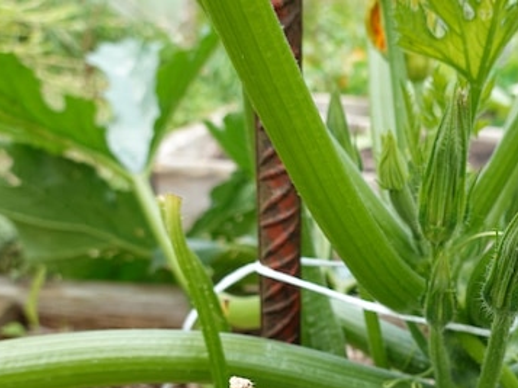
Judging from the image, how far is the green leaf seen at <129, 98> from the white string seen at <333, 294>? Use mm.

approximately 495 millimeters

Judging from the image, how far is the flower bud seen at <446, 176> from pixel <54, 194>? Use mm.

approximately 628 millimeters

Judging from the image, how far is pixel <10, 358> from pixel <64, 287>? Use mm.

approximately 675 millimeters

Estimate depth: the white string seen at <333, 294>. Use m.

approximately 0.677 meters

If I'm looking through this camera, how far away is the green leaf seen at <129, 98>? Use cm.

approximately 109.0 centimeters

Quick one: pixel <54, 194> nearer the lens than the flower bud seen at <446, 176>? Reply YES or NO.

NO

